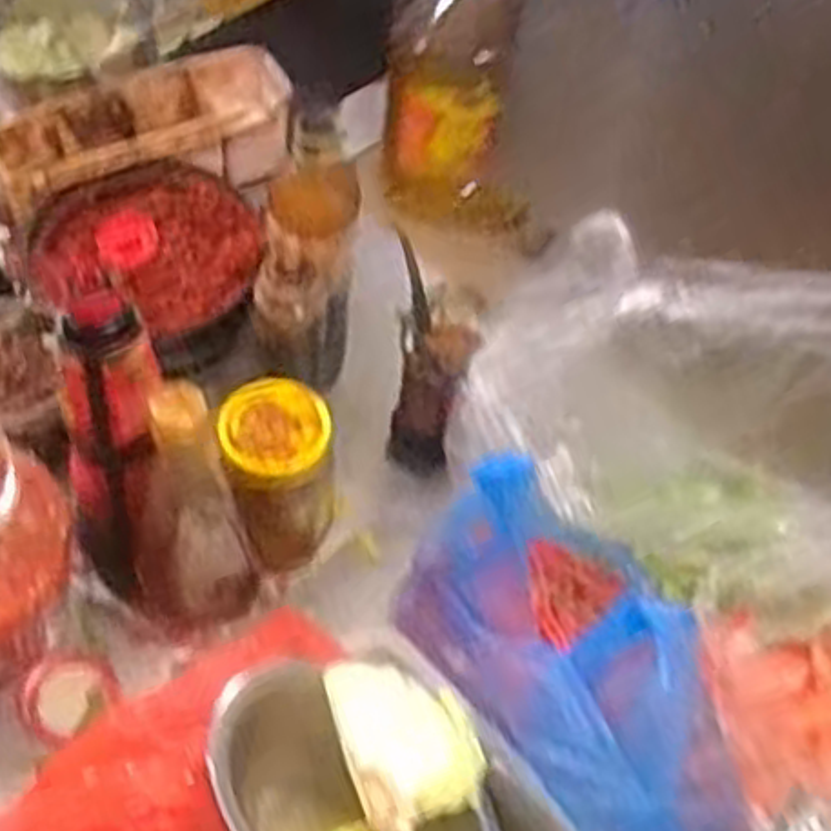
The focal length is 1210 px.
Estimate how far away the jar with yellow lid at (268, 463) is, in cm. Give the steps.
Edges: (263, 377), (304, 565)
True size ~ 13.0 cm
Apparent size = sqrt((304 - 263)**2 + (565 - 377)**2) = 192 px
Distance from the camera = focal length * true size / apparent size = 1210 * 13.0 / 192 = 81.9 cm
